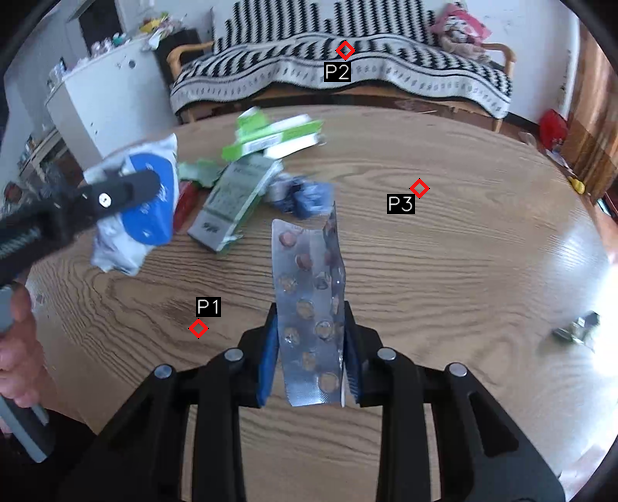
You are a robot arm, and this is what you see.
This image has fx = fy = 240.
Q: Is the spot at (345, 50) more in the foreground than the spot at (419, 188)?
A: no
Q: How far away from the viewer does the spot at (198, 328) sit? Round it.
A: 7 inches
